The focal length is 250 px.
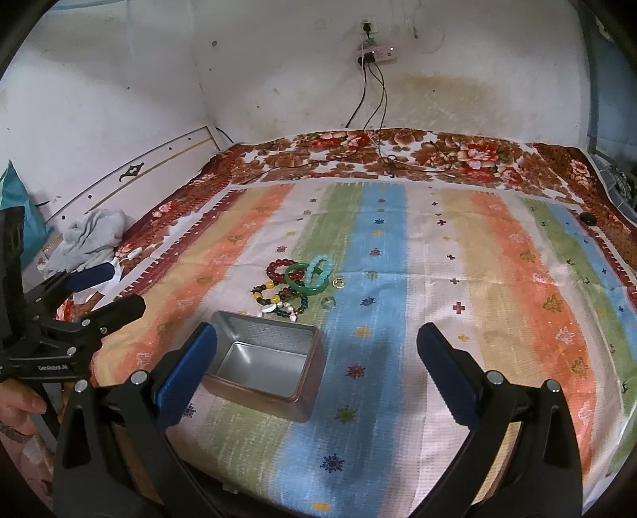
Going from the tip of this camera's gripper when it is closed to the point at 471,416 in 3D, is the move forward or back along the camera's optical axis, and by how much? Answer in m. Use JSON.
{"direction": "back", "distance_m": 0.074}

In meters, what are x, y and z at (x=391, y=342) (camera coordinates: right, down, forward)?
(0.095, 0.111, 0.299)

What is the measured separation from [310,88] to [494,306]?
45.82 inches

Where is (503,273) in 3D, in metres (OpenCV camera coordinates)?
(0.337, 0.028, 0.352)

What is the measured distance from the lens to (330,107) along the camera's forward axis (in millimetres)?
1018

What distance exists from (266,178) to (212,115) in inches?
30.41

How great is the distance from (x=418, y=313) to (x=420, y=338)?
24.7 cm

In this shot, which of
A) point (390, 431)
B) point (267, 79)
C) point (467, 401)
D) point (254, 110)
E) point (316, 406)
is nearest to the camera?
point (467, 401)

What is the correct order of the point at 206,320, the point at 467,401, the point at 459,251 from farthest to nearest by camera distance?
the point at 459,251 > the point at 206,320 > the point at 467,401

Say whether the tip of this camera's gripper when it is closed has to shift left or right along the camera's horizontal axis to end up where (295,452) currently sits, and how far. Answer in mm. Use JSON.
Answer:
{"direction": "left", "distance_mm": 26}

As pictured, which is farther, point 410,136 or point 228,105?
point 228,105

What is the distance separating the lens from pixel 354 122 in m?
1.031

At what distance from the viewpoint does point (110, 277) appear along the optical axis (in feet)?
0.607

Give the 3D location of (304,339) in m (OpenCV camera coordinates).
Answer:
(-0.017, 0.097, 0.280)

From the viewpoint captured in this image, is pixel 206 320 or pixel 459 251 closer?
pixel 206 320

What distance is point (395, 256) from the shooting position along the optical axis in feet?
1.431

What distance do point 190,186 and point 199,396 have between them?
3.148ft

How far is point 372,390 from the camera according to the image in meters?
0.249

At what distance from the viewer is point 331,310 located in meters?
0.364

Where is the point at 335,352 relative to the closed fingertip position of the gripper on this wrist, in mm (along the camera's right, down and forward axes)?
(21, 88, 176)

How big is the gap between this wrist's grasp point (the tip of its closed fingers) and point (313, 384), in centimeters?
15.2

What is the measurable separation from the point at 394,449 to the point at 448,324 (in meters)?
0.191

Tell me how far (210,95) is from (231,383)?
1518 millimetres

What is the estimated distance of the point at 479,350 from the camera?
25.7 centimetres

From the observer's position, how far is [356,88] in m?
0.919

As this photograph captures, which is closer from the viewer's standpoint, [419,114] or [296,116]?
[419,114]

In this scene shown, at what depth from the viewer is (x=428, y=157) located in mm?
818
